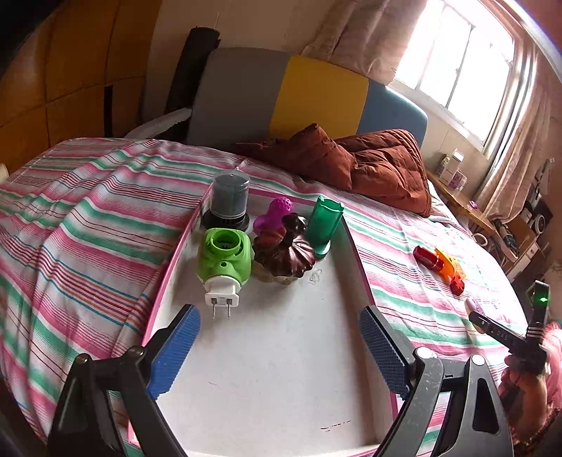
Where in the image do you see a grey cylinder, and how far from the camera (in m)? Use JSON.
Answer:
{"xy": [230, 200], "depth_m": 0.230}

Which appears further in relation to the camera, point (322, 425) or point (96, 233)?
point (96, 233)

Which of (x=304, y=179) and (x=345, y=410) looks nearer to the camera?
(x=345, y=410)

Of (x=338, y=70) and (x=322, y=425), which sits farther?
(x=338, y=70)

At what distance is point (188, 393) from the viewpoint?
0.123 metres

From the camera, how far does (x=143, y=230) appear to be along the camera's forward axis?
23.0 centimetres

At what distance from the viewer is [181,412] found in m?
0.109

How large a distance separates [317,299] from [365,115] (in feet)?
3.057

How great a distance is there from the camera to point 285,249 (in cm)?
20.3

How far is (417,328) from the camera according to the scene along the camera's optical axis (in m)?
0.222

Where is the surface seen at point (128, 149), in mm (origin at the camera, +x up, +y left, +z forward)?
(214, 335, 358)

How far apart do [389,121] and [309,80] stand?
41.5 cm

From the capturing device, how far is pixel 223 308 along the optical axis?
18.4 centimetres

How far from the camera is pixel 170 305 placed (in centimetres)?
16.9

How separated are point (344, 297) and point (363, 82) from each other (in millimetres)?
996

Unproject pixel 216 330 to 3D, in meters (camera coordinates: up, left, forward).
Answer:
(-0.072, 0.053, 0.167)

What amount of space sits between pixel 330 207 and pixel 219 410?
0.814 ft

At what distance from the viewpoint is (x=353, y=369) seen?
0.542 ft

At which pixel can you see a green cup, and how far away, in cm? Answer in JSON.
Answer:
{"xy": [325, 225], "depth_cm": 25.9}
